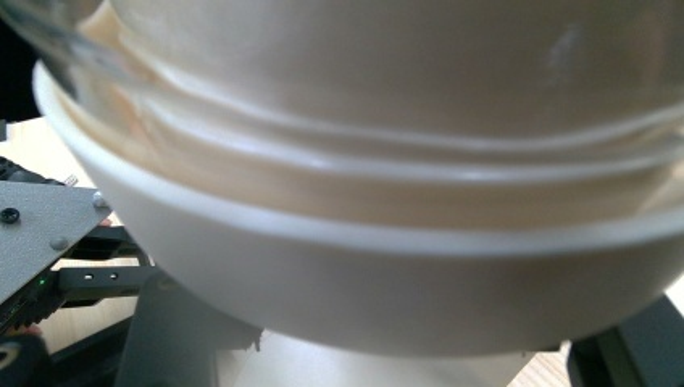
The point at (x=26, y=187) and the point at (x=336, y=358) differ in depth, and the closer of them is the point at (x=26, y=187).
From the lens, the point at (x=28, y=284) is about 4.3 inches away.
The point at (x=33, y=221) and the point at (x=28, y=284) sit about 0.8 inches from each other.
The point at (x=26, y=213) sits 4.3 inches from the camera.
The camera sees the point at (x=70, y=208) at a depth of 4.6 inches.
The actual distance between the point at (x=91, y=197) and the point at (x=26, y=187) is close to 0.9 inches.
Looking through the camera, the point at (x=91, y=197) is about 4.2 inches away.
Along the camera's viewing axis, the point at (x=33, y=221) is 4.3 inches out.
